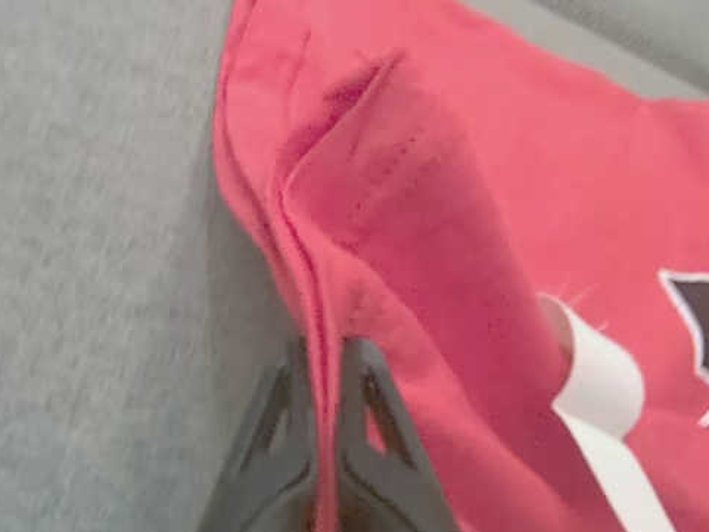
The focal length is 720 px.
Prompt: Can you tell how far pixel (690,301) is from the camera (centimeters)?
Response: Depth: 22.0 cm.

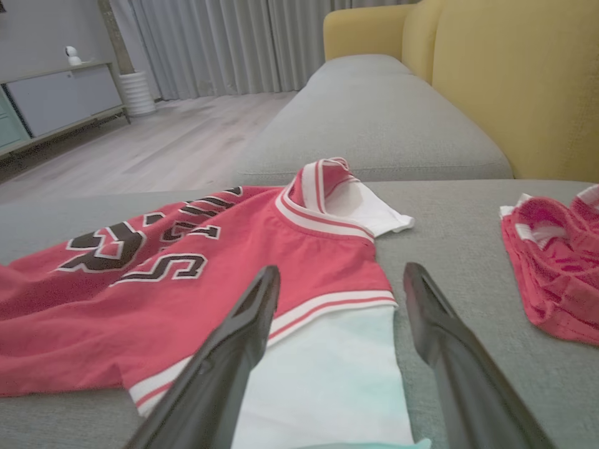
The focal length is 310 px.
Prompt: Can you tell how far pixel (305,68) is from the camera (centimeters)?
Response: Depth: 341.7 cm.

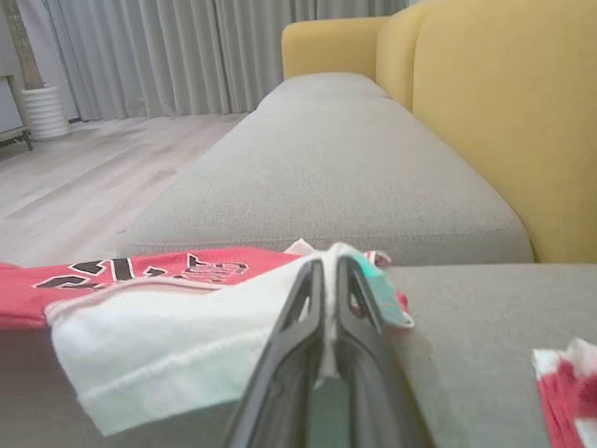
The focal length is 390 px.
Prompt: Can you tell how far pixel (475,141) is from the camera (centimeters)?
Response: Depth: 72.0 cm.

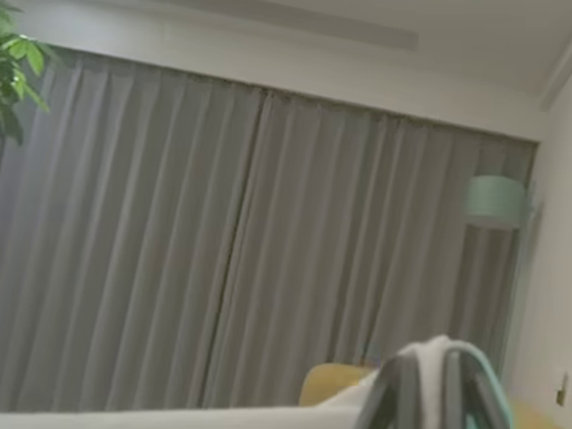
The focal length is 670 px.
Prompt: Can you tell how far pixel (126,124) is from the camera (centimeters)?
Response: Depth: 394.4 cm.

